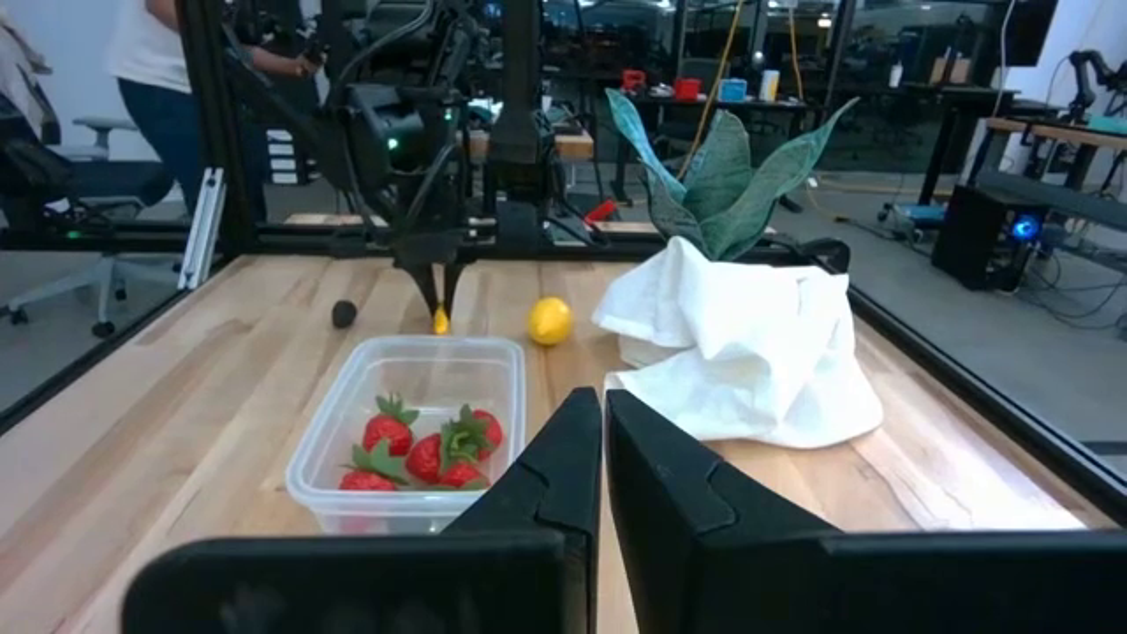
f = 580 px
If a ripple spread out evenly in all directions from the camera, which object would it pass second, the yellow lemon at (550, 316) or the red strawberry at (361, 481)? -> the yellow lemon
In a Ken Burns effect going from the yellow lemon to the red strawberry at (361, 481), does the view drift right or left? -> left
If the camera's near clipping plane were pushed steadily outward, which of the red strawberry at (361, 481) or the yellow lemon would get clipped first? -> the red strawberry
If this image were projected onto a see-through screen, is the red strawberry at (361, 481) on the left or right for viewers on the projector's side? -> left
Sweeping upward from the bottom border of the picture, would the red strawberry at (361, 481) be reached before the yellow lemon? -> yes
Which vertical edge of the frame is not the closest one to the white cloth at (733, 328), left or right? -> left
